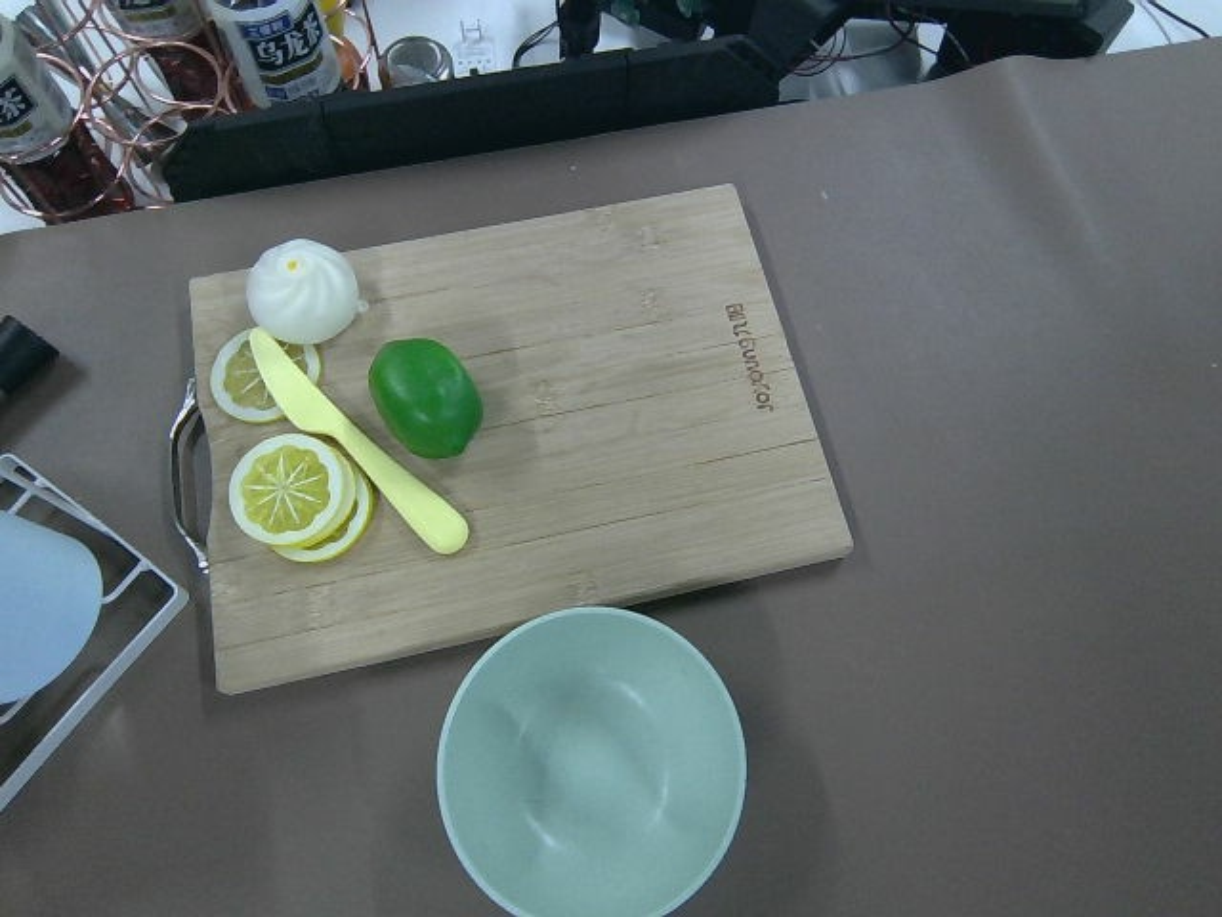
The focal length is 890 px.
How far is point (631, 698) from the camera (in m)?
0.45
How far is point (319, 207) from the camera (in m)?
0.56
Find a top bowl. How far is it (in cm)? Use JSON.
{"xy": [592, 755], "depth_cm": 44.4}
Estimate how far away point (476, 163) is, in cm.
57.2
